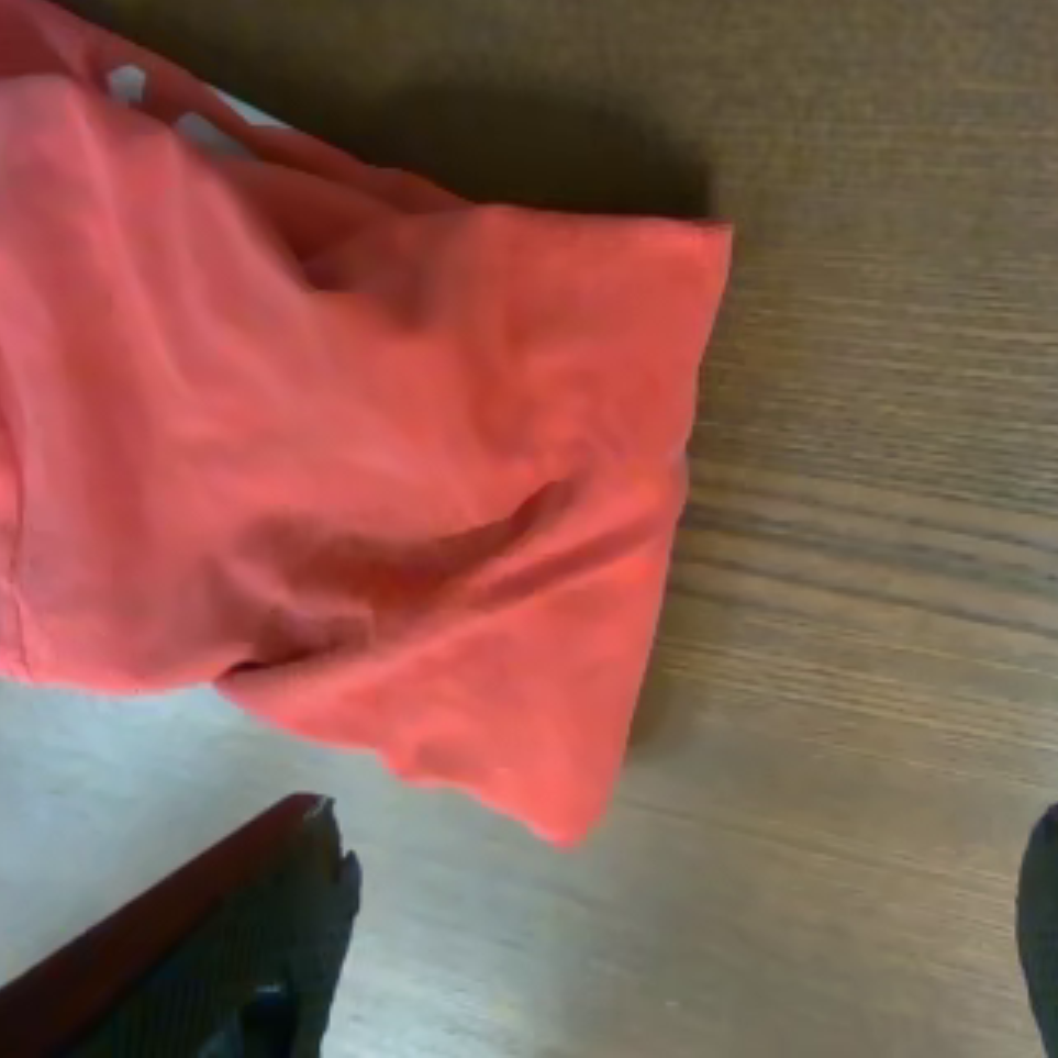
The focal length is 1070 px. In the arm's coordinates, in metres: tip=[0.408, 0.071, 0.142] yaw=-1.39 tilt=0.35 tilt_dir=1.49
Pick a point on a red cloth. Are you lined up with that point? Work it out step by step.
Red cloth: at (301, 403)
Going straight down, the gripper lands at: (922, 406)
Gap right in the picture: about -0.116 m
Gap up in the picture: about 0.004 m
Picture right, in the arm's axes = (cos(yaw), sin(yaw)) = (cos(-1.39), sin(-1.39)) = (0.180, -0.984)
Picture up, in the arm's axes = (-sin(yaw), cos(yaw)) = (0.984, 0.180)
Move = gap right * picture right + gap up * picture up = -0.116 * (0.180, -0.984) + 0.004 * (0.984, 0.180) = (-0.017, 0.115) m
Target = tip + move = (0.408, 0.071) + (-0.017, 0.115) = (0.391, 0.186) m
Length of the move = sqrt((-0.017)^2 + 0.115^2) = 0.116 m
Lined up (within 0.02 m)? 0.116 >= 0.02, so no
